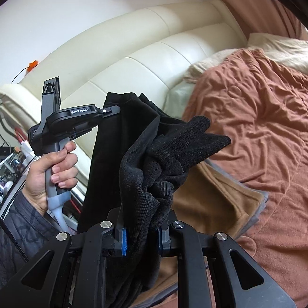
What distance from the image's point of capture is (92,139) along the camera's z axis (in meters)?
0.64

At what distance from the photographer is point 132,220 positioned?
0.08 meters

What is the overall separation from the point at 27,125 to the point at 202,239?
2.307 ft

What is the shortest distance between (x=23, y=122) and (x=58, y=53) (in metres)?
0.42

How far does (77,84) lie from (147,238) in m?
0.77

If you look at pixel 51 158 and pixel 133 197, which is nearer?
pixel 133 197

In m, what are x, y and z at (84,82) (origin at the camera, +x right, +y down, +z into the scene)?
(-0.336, -0.360, 0.641)

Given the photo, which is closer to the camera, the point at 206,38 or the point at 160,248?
the point at 160,248

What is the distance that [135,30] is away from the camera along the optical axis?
660 mm

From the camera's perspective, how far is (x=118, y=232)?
73 mm

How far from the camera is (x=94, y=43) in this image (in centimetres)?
60.6

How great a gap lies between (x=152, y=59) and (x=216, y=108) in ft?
1.74

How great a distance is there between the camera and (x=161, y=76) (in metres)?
0.75

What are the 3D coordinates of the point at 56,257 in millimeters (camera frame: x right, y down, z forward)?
(-43, 46, 47)

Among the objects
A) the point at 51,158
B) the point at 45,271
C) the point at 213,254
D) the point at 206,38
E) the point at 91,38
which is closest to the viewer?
the point at 45,271

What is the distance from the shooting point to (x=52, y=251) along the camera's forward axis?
50 millimetres

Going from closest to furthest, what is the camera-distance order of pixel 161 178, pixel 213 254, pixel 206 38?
pixel 213 254, pixel 161 178, pixel 206 38

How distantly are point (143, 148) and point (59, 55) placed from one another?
2.763 feet

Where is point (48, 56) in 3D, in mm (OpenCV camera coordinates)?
(-548, -535, 548)

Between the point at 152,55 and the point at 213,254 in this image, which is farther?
the point at 152,55

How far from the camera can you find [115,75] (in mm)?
665

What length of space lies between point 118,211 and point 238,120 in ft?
1.35

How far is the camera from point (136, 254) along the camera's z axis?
79mm
